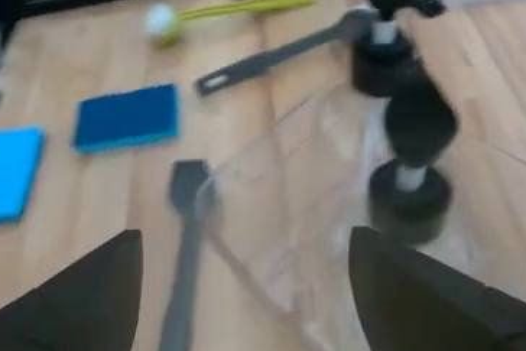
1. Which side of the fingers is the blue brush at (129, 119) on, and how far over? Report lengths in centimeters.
8.6cm left.
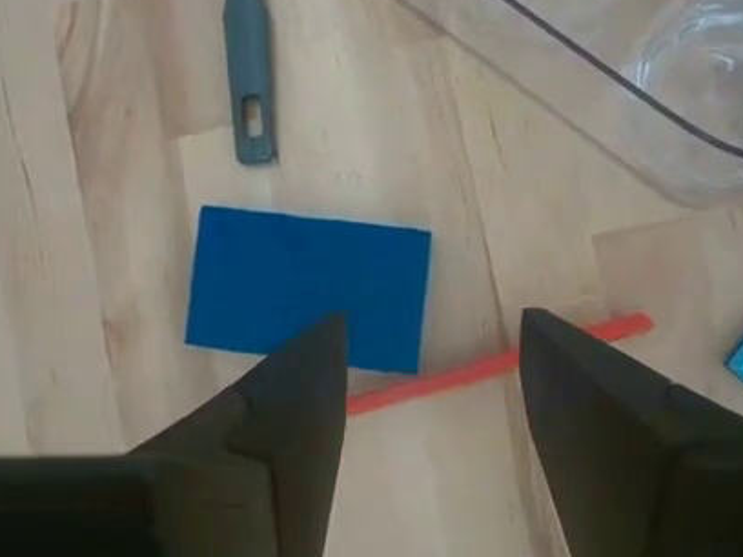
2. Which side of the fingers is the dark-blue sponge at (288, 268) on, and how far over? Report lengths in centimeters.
5.3cm left.
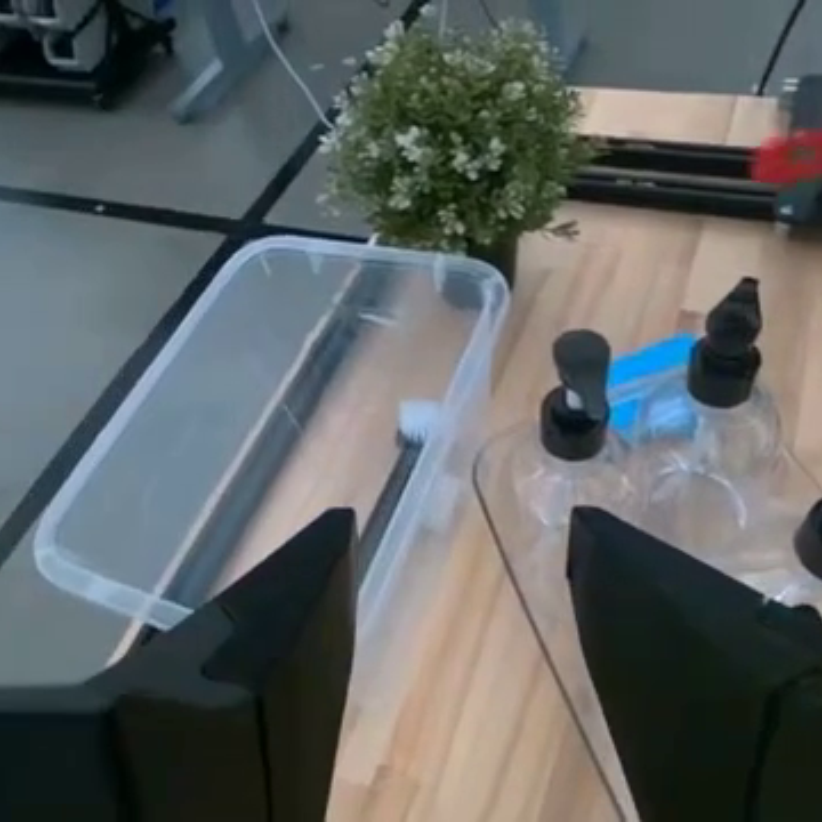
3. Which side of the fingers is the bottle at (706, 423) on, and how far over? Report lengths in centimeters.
13.4cm right.
